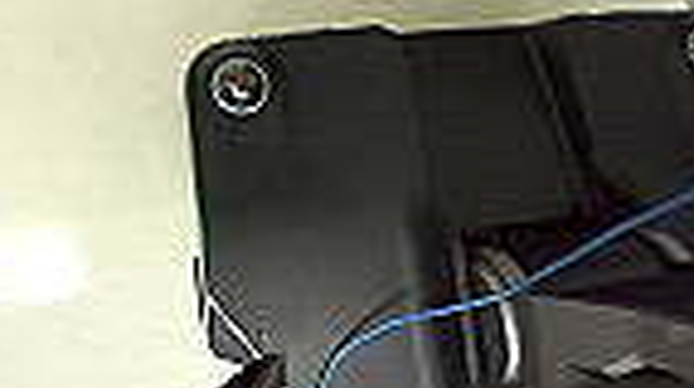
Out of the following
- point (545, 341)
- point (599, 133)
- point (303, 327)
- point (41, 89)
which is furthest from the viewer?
point (41, 89)

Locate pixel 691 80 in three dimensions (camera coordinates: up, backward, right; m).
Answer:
(0.133, -0.511, 0.400)

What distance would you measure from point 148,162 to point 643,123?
26.17 inches

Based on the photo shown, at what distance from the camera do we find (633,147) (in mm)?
485

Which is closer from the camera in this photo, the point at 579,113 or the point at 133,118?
the point at 579,113

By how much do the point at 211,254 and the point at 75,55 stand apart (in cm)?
47.8

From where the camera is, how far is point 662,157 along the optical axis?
1.610ft

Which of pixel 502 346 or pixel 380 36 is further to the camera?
pixel 380 36

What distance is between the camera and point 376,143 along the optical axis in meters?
0.44

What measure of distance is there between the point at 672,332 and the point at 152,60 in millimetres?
712

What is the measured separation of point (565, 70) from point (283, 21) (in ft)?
1.44

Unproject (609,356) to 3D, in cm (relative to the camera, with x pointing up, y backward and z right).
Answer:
(-10.3, -28.2, 16.6)

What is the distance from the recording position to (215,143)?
0.41 meters

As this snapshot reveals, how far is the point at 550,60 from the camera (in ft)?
1.67

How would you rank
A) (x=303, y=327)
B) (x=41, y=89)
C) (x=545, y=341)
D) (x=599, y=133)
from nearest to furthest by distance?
(x=545, y=341) → (x=303, y=327) → (x=599, y=133) → (x=41, y=89)

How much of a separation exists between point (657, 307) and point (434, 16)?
62.8 cm

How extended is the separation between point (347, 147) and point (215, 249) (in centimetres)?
15.6

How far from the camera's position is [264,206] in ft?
1.36

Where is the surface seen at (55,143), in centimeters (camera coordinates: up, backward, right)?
(7.7, -66.1, -43.9)

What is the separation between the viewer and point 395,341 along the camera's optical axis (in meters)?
0.40

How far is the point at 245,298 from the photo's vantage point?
401 mm

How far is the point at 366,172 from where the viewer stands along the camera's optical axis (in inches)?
16.92
